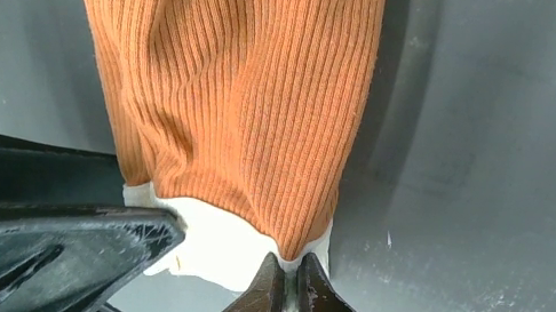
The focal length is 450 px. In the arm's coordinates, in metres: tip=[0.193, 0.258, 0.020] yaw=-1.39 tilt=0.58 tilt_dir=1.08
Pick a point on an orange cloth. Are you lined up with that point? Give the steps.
Orange cloth: at (235, 31)
Where the gripper would land: (309, 244)
Offset right in the picture ≈ -0.012 m
Offset up in the picture ≈ 0.072 m
Picture right, in the arm's axes = (cos(yaw), sin(yaw)) = (cos(-1.39), sin(-1.39)) = (0.180, -0.984)
Picture up, in the arm's axes = (-sin(yaw), cos(yaw)) = (0.984, 0.180)
Move = offset right · picture right + offset up · picture up = -0.012 · (0.180, -0.984) + 0.072 · (0.984, 0.180) = (0.069, 0.025) m
New position = tip + move = (0.193, 0.258) + (0.069, 0.025) = (0.262, 0.283) m
Length of the move = √(0.069² + 0.025²) = 0.073 m
Lined up (within 0.02 m)? 0.073 ≥ 0.02, so no
